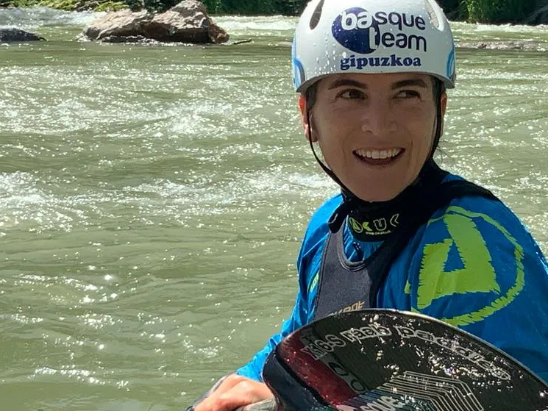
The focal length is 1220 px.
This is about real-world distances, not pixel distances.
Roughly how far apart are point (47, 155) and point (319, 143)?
6197mm

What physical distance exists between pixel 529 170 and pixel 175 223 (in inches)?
94.5

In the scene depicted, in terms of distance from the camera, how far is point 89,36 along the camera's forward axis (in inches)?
631

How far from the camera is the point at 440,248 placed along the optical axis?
2.04m

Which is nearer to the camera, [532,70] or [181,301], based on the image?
[181,301]

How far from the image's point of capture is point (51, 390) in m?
4.25

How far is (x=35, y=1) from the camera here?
71.7ft

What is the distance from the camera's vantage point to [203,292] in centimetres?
528

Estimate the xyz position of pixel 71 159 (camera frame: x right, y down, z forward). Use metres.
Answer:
(-1.31, -0.30, 8.12)

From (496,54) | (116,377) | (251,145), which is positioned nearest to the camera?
(116,377)

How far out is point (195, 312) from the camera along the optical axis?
503 centimetres

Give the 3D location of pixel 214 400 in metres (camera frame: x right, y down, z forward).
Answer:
(-0.11, 0.35, 2.19)

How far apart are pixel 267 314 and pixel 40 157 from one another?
3.59 meters

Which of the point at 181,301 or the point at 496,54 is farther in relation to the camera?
the point at 496,54

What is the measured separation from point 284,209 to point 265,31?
38.1 feet

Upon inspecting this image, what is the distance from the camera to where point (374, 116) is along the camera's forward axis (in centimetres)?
213

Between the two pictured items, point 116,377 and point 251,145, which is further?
point 251,145

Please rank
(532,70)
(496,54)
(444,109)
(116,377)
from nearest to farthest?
(444,109) → (116,377) → (532,70) → (496,54)

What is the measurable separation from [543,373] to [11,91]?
364 inches

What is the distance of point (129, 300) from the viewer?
5186 mm

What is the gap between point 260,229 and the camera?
20.6 ft

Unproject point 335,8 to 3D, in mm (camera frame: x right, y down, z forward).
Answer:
(108, -342, 2142)

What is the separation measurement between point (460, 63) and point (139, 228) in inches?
309
